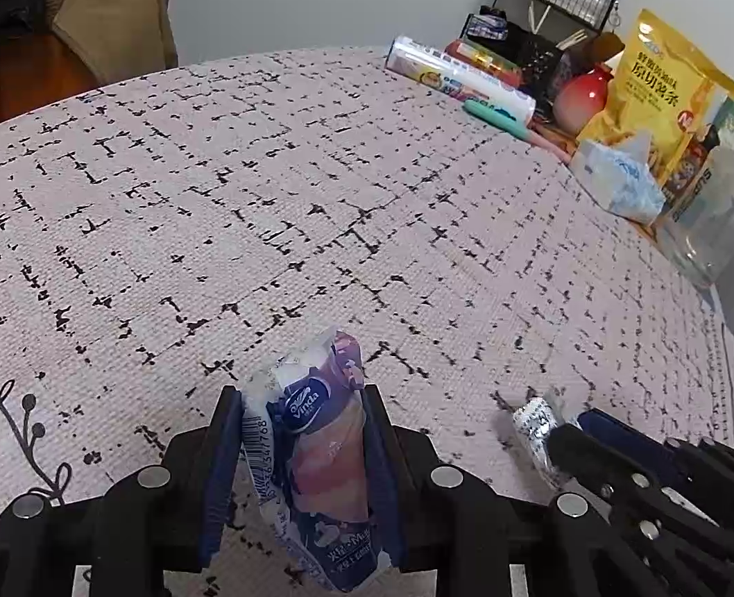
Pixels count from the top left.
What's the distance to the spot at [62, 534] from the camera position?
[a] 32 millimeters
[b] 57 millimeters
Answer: [b] 57 millimeters
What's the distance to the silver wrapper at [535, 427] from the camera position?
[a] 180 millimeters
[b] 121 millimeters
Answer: [a] 180 millimeters
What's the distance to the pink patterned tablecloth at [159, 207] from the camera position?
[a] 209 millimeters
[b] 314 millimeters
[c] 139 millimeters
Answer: [a] 209 millimeters
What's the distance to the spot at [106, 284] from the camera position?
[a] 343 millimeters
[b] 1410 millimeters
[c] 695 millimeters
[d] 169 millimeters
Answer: [d] 169 millimeters
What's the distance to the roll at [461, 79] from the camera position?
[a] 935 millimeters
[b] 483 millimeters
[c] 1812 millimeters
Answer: [b] 483 millimeters
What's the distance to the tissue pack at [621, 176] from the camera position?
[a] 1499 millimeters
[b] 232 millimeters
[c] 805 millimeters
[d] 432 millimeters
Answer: [d] 432 millimeters
